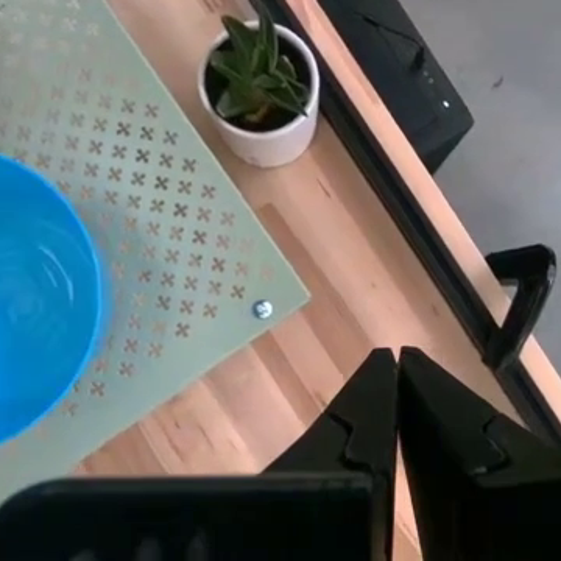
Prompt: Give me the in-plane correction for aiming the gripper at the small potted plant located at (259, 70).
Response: 68mm left, 69mm up

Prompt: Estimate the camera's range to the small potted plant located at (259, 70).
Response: around 309mm

